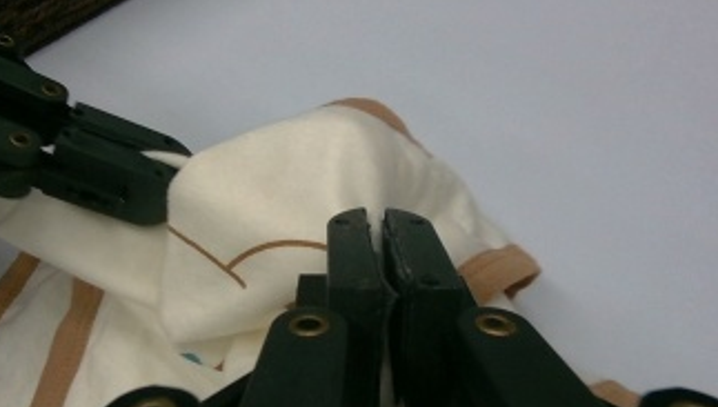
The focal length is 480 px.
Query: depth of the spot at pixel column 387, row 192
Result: 11.3 cm
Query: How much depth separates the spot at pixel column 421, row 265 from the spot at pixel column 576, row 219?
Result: 10.6 cm
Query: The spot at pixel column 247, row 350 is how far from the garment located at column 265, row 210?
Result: 4.0 cm
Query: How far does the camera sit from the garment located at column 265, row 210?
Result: 11.0 cm
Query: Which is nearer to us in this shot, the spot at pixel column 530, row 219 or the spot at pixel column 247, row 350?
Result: the spot at pixel column 247, row 350
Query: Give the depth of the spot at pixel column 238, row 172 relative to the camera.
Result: 11.6 cm
